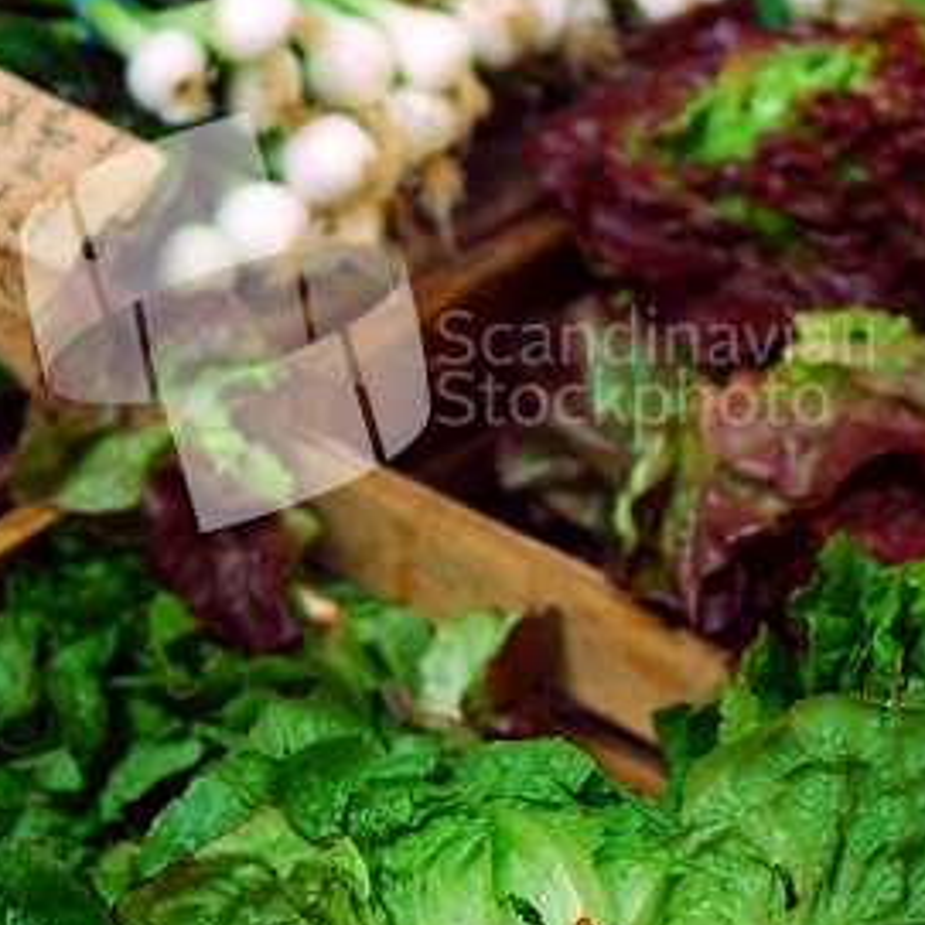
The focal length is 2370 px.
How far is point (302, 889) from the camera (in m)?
1.251
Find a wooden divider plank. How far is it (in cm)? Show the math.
Location: (513, 578)
Opposite edges: (322, 496), (708, 691)
Size in pixels = sqrt((708 - 322)^2 + (691 - 496)^2) = 432 px
Real size: about 28.8 cm
Depth = focal length * real size / size in pixels = 2370 * 28.8 / 432 = 158.0 cm
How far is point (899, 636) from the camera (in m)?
1.332
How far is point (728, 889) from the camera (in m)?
1.257
